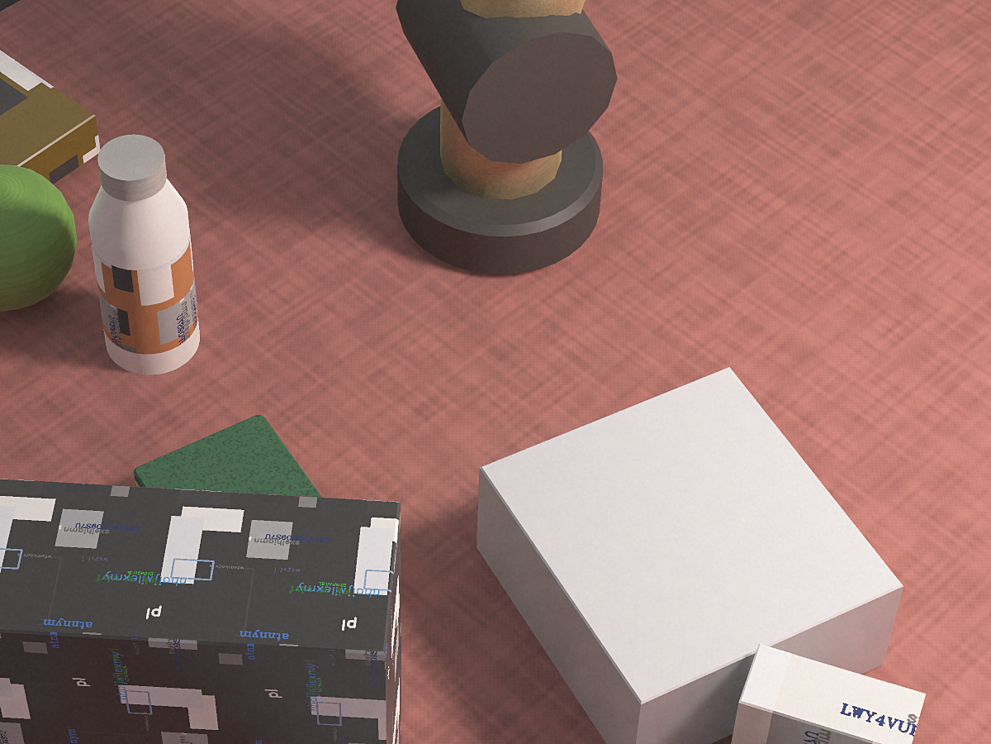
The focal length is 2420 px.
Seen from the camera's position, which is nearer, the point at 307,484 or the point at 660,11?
the point at 307,484

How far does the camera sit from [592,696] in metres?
1.030

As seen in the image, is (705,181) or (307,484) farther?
(705,181)

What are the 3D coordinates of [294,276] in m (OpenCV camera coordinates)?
(-0.101, -0.048, 1.213)

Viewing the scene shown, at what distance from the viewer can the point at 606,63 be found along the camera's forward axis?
1141mm

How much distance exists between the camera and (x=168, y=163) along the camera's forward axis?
1.265 metres

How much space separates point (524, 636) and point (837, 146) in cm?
36.1

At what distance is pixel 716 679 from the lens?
998 millimetres

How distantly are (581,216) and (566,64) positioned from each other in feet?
0.338

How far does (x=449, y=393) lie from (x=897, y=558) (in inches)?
8.93

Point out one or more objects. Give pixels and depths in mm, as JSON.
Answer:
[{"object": "bottle", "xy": [143, 259], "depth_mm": 1108}]

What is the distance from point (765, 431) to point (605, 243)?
193mm

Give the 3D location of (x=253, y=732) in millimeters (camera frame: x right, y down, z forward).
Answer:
(-84, 125, 839)

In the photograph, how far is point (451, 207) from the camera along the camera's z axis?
1.199 meters

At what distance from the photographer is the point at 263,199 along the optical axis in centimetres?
124.9

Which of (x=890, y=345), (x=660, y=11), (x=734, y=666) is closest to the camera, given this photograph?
(x=734, y=666)

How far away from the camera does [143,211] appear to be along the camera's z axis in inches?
43.13

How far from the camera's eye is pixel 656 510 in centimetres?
104.6
